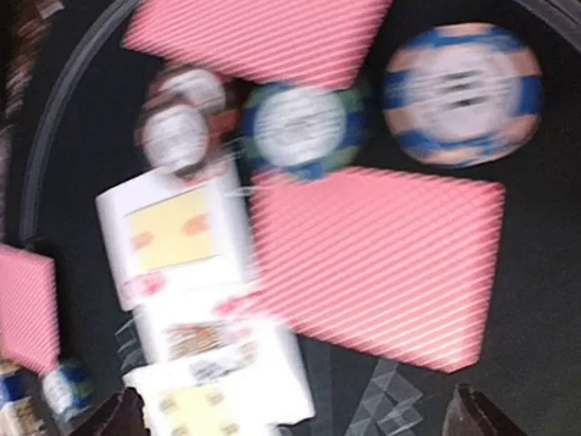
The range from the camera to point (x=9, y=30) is 301 millimetres.
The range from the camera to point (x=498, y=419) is 79 millimetres.
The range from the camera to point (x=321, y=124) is 163 millimetres.
